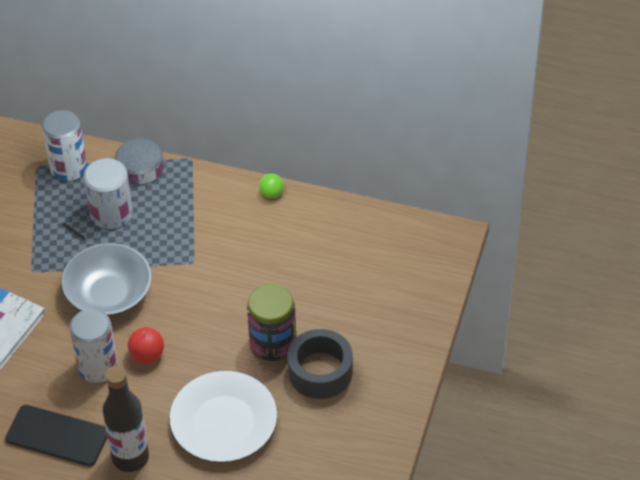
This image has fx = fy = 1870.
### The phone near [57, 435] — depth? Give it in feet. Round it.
10

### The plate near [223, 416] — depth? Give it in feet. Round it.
10

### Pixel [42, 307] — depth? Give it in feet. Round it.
10

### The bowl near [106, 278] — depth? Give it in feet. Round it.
10

